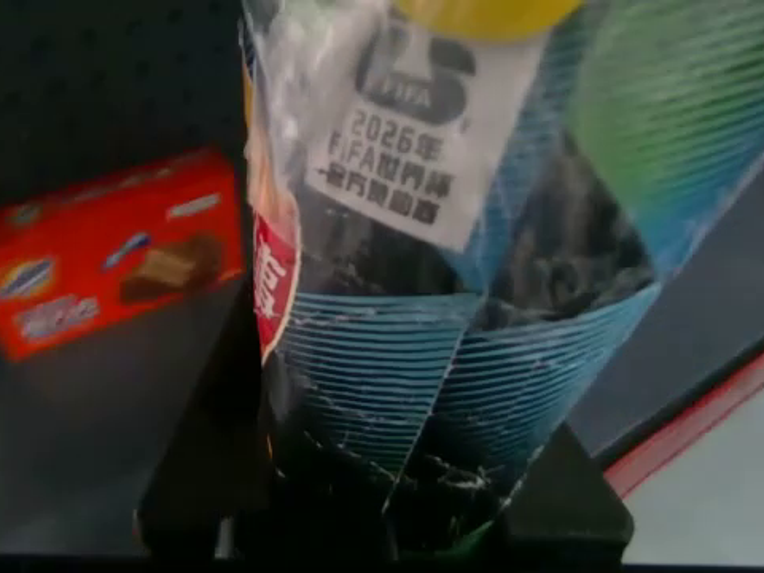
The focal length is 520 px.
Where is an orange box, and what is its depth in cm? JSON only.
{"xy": [67, 261], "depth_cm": 32.9}
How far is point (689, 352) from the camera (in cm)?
40.4
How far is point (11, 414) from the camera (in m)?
0.335
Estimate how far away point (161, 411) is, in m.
0.347
